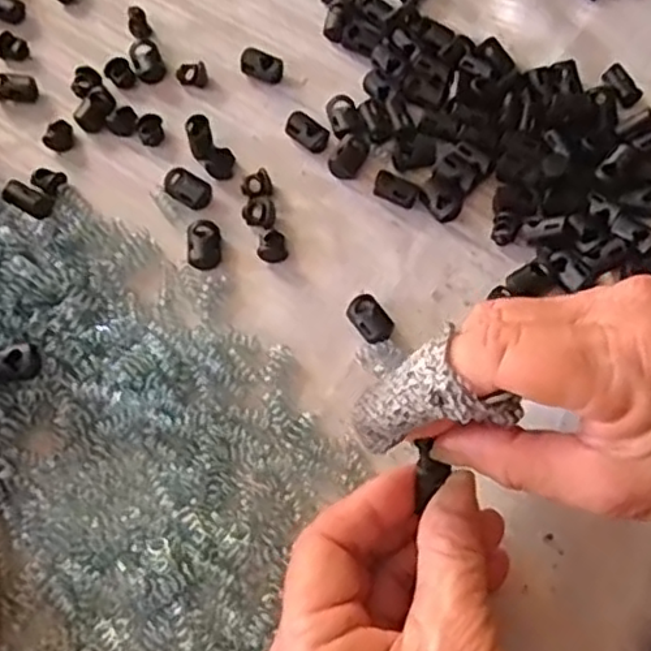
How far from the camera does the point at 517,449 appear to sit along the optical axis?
0.23 m

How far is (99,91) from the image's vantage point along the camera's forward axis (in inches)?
14.22

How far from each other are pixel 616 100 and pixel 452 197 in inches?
3.61

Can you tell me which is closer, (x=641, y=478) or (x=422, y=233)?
(x=641, y=478)

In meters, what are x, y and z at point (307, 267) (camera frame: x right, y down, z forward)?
(-0.007, -0.025, 0.333)

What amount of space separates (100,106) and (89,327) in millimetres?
113

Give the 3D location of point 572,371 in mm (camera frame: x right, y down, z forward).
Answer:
(65, 12, 198)

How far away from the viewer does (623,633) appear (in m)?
0.27

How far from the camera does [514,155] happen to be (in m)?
0.34

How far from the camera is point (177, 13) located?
15.36 inches

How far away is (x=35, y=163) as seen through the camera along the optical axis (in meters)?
0.36

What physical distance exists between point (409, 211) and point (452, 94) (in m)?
0.07

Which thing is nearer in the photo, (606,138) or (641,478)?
(641,478)

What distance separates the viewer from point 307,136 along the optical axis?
0.35m

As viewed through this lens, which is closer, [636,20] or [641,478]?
[641,478]

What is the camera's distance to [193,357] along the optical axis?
30.8 centimetres

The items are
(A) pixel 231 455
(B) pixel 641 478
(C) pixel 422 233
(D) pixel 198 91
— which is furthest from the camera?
(D) pixel 198 91

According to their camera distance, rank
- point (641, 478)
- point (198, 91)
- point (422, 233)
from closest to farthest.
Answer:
point (641, 478)
point (422, 233)
point (198, 91)

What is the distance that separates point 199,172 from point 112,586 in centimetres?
18.0

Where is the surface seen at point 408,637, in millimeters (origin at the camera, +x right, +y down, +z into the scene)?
(24, 88, 217)

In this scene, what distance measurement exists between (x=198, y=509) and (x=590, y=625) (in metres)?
0.15

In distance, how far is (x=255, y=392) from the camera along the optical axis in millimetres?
306

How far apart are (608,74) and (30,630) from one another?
0.33 m
